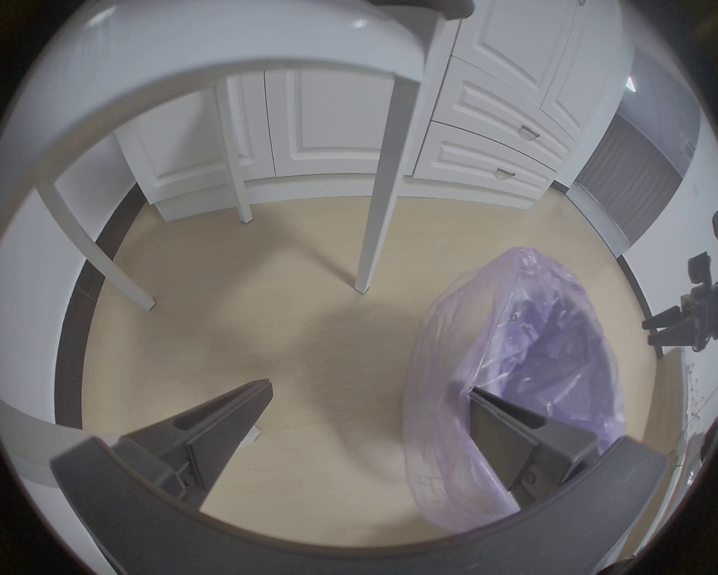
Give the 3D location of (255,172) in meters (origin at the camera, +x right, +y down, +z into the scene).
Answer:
(-0.267, -0.300, 0.421)

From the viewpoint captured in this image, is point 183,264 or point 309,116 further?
point 183,264

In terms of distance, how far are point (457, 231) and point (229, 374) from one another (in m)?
0.70

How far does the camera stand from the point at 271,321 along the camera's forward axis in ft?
1.13

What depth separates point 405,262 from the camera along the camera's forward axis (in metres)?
0.46

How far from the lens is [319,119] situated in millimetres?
354

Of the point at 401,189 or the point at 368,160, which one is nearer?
the point at 368,160

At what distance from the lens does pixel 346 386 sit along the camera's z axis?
0.30m

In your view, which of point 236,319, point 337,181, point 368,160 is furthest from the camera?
point 337,181

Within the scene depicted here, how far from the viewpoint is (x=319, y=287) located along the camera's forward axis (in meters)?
0.40

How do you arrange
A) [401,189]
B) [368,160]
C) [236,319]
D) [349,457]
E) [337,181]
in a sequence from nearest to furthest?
1. [349,457]
2. [236,319]
3. [368,160]
4. [337,181]
5. [401,189]

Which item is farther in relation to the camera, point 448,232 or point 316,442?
point 448,232

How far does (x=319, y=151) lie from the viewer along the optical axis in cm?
42.5

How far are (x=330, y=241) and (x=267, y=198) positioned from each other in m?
0.25

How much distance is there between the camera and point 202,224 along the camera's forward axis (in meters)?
0.45

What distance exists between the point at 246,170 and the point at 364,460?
665mm

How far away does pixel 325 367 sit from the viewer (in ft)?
1.04

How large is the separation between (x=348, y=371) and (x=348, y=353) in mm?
31

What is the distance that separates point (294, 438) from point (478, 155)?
87.0 cm

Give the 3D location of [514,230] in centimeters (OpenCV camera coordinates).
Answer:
(64.7, -23.6, 64.5)

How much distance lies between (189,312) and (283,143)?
1.442ft

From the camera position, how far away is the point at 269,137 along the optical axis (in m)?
0.36

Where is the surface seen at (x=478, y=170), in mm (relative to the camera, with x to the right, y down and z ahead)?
(424, -412, 550)
